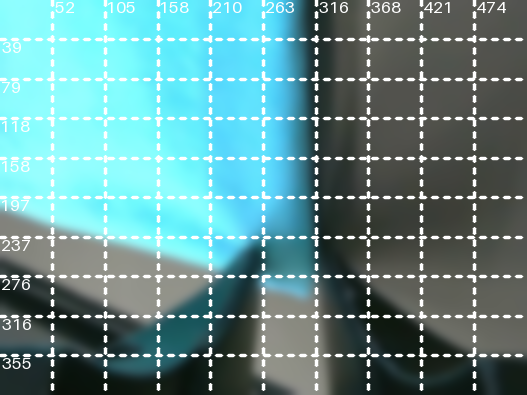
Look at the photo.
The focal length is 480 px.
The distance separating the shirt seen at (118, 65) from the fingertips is 7.7 centimetres.
